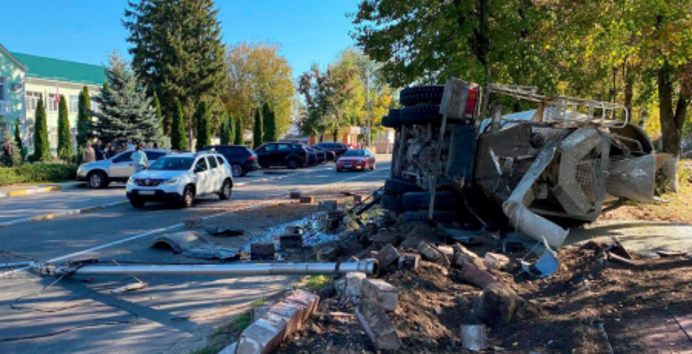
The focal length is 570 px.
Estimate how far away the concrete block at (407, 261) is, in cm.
629.3
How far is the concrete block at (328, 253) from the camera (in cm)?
789.1
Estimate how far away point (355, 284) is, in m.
5.35
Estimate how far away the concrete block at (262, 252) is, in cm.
865.6
